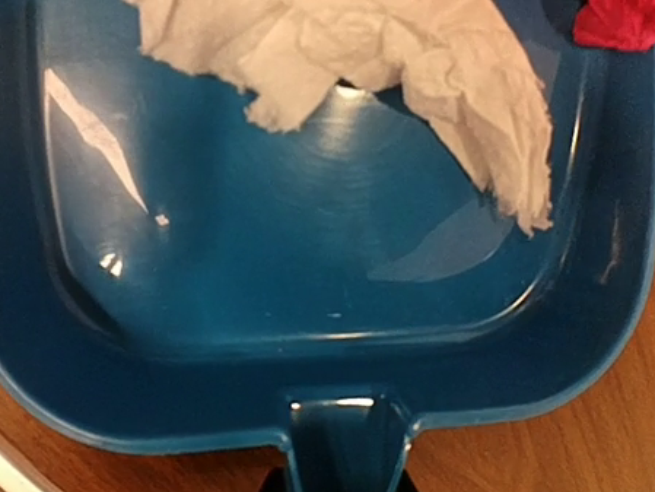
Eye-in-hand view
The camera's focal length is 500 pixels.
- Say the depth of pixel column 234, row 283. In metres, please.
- From the viewpoint of this photo, pixel column 234, row 283 is 0.085m away.
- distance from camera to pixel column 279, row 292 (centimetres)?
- The camera sees pixel column 279, row 292 at a depth of 8.7cm.
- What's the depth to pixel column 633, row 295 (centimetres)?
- The camera is separated from pixel column 633, row 295 by 7.8cm.
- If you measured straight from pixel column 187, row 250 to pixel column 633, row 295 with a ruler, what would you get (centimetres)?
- Going straight from pixel column 187, row 250 to pixel column 633, row 295 covers 8.0cm.
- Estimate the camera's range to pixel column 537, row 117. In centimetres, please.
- The distance from the camera to pixel column 537, row 117 is 7.4cm.
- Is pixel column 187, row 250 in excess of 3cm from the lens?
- yes
